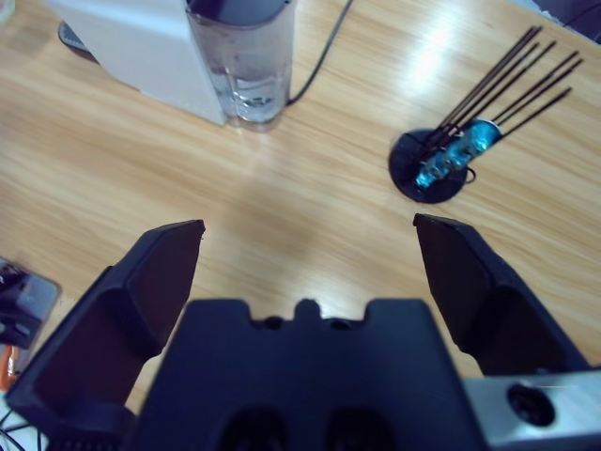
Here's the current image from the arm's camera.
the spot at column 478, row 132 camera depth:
258 millimeters
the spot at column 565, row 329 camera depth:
371 millimeters
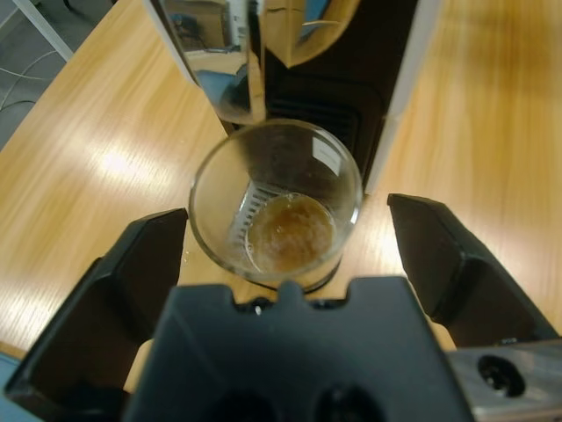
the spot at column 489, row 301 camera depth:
70 millimeters
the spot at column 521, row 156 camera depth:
211 millimeters
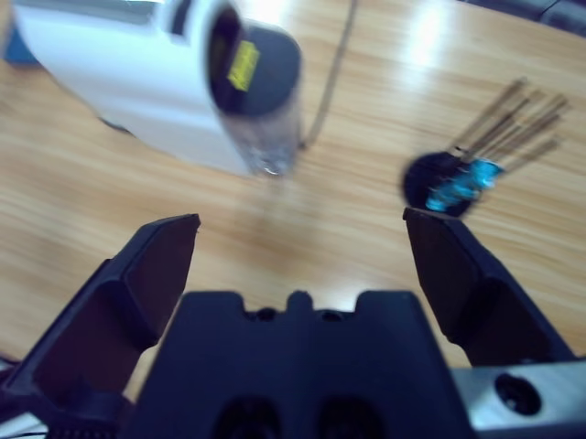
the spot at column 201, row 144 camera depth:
344 millimeters
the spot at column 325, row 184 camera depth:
421 millimeters
